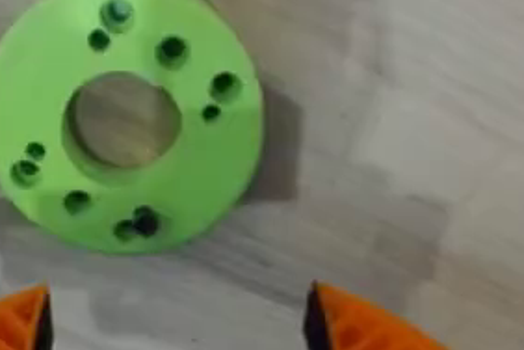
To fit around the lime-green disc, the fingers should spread 8.7 cm.
